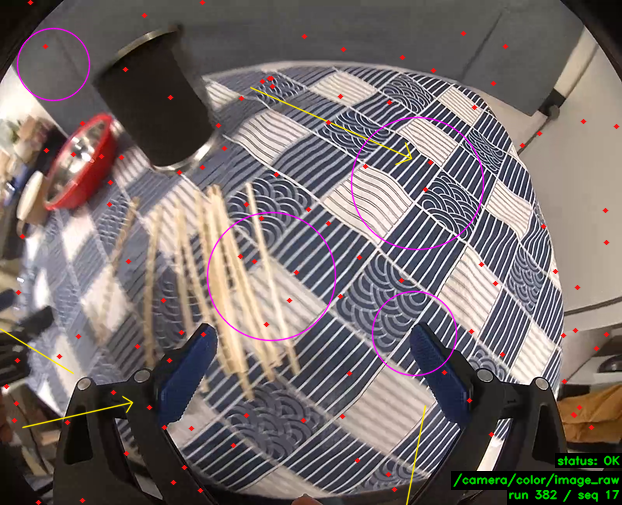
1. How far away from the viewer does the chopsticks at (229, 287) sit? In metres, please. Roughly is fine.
0.21 m, roughly.
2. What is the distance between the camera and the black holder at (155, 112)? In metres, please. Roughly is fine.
Depth: 0.16 m.
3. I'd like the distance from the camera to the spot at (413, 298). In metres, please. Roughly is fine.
0.21 m or so.
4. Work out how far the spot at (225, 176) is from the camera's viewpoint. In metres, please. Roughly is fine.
0.25 m from the camera.
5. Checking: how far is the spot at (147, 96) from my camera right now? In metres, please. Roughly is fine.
0.14 m, roughly.
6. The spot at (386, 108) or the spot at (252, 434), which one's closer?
The spot at (252, 434) is the nearer one.
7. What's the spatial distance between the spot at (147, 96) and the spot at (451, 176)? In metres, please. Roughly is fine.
Close to 0.35 m.
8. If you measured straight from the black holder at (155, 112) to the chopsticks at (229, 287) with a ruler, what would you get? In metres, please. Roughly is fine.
0.19 m or so.
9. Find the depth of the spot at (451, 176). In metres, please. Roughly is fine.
0.25 m, roughly.
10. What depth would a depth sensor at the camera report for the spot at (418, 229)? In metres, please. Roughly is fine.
About 0.23 m.
